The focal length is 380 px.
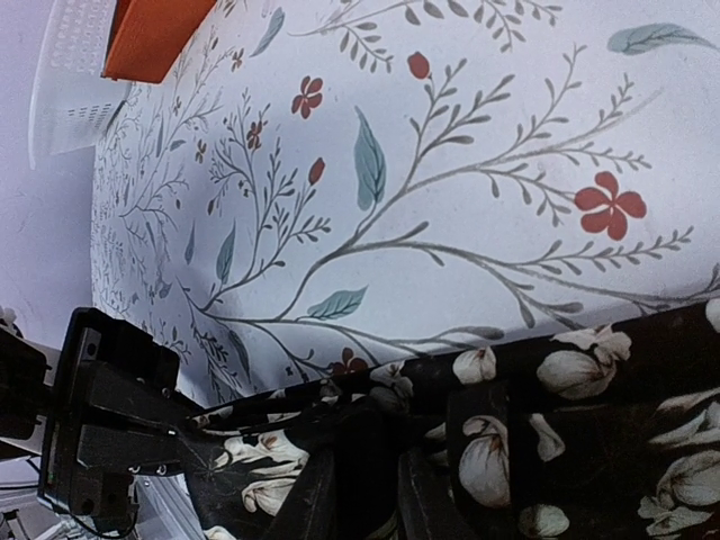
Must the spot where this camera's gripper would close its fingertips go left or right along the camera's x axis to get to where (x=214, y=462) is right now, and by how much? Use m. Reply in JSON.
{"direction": "left", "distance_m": 0.045}

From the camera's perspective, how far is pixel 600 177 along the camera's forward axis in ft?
0.221

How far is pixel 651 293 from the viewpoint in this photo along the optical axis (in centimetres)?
6.1

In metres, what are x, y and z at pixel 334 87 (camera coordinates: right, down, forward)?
(-0.009, -0.060, 0.118)

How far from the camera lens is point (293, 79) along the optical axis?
0.133 metres

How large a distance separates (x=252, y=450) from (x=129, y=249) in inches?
11.59

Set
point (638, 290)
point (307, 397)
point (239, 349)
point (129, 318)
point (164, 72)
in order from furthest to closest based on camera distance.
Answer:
point (129, 318), point (164, 72), point (239, 349), point (307, 397), point (638, 290)

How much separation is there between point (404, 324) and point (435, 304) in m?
0.012

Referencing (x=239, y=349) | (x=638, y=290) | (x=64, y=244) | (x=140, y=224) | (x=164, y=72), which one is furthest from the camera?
(x=64, y=244)

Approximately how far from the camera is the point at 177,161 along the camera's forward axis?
0.713 ft

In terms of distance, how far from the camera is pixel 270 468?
0.094m

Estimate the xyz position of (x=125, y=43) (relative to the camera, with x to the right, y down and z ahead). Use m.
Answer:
(-0.157, -0.149, 0.191)

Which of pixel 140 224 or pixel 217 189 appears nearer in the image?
pixel 217 189

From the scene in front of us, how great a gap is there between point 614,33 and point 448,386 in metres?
0.091

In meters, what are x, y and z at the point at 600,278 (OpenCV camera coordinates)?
(0.049, 0.002, 0.069)

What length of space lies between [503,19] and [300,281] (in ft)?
0.342

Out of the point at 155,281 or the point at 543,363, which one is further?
the point at 155,281

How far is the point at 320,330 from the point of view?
128mm

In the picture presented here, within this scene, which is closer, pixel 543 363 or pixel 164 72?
pixel 543 363

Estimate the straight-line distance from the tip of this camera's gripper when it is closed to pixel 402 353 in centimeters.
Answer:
3.2

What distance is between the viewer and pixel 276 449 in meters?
0.091

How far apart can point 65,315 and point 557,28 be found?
0.750 m

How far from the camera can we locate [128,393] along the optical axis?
5.30 inches

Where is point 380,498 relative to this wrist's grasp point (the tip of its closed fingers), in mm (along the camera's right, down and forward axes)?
(4, 8, -6)

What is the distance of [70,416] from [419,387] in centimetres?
14.8

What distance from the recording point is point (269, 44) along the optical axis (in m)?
0.144

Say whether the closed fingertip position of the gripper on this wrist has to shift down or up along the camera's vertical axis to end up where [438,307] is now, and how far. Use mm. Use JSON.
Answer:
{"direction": "up", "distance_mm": 42}
